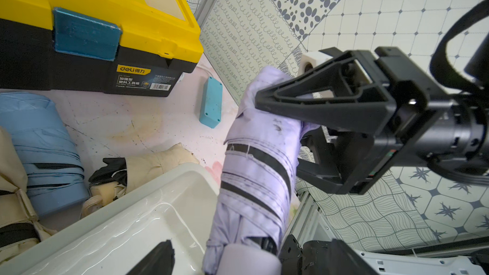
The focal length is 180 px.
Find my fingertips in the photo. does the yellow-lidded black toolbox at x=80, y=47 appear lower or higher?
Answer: The yellow-lidded black toolbox at x=80, y=47 is higher in the photo.
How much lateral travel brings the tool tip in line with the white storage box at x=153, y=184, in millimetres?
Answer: Centering the tool tip on the white storage box at x=153, y=184 calls for a sideways translation of 106 millimetres to the left.
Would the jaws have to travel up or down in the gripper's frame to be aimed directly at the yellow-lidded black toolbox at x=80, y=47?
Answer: To aim directly at the yellow-lidded black toolbox at x=80, y=47, the end effector must shift, in its own frame, up.
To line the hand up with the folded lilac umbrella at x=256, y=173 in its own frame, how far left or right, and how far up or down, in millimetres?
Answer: The alignment correction needed for the folded lilac umbrella at x=256, y=173 in the gripper frame is 3 millimetres to the right and 28 millimetres up.
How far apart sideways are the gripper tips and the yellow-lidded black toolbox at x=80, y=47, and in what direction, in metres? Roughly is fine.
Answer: Seen from the wrist camera, the yellow-lidded black toolbox at x=80, y=47 is offset from the fingertips by 0.23 metres to the left.
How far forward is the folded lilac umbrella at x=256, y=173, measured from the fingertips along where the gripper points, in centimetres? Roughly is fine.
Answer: The along-axis distance from the fingertips to the folded lilac umbrella at x=256, y=173 works out to 3 centimetres.
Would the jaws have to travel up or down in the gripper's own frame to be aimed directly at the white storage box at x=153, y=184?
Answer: In the gripper frame, the vertical direction toward the white storage box at x=153, y=184 is down.
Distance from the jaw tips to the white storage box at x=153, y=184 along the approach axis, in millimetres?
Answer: Ignoring sideways offset, the white storage box at x=153, y=184 is ahead of the fingertips along the gripper's pointing direction by 98 millimetres.
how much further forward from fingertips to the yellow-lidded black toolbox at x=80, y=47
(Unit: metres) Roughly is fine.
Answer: In the pointing direction, the distance still to close between the jaws and the yellow-lidded black toolbox at x=80, y=47 is 0.22 metres.
